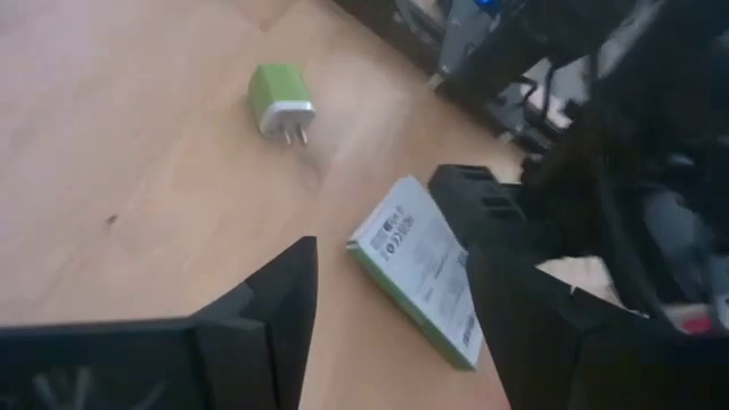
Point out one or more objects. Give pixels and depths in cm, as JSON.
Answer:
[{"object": "green charger", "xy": [279, 101], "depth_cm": 22.9}]

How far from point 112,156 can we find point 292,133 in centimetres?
10.5

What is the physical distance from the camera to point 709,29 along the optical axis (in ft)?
0.465

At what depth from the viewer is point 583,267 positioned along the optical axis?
409 mm

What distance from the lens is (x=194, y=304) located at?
0.183m

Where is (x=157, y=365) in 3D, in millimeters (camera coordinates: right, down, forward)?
(-20, 15, 36)

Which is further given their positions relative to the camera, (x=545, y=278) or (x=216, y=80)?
(x=216, y=80)

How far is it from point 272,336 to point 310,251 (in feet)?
0.115

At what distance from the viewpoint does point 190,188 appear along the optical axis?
0.682ft

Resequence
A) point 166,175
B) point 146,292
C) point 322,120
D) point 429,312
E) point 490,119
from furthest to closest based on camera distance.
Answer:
point 490,119 > point 322,120 > point 429,312 > point 166,175 > point 146,292

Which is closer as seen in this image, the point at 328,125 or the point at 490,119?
the point at 328,125

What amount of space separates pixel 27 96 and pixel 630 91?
0.951ft

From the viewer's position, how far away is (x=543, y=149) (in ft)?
1.462

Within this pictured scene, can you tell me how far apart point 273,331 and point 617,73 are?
0.194m

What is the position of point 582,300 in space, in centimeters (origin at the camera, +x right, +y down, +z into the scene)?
(4.3, 1.9, 7.3)

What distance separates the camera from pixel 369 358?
22.2 centimetres

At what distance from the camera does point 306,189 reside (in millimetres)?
251

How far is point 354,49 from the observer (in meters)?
0.351
